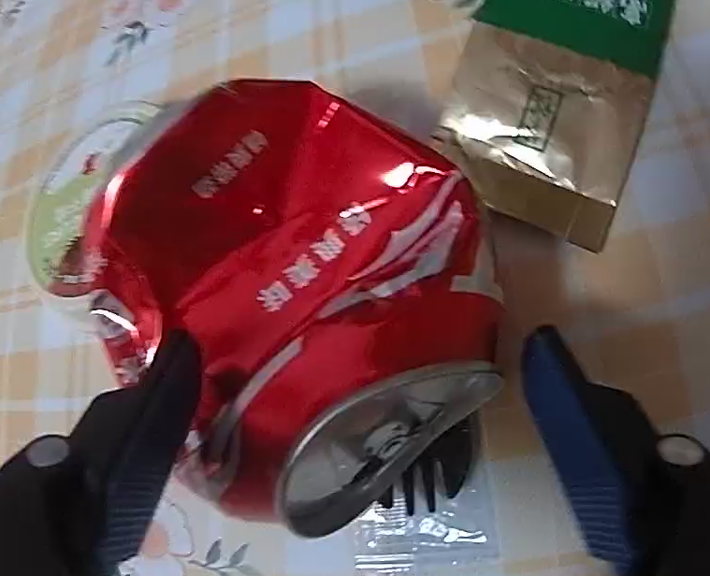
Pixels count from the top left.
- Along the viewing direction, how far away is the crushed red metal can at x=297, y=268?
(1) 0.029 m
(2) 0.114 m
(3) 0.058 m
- 2
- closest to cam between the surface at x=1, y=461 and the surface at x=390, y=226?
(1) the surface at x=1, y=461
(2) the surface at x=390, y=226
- 2
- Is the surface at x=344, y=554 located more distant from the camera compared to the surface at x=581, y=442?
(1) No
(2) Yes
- 2
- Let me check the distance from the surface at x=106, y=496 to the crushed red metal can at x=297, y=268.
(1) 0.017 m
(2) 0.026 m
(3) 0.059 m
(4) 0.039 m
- 3
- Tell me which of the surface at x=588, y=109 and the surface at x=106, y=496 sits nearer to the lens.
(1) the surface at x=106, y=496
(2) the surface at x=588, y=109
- 1
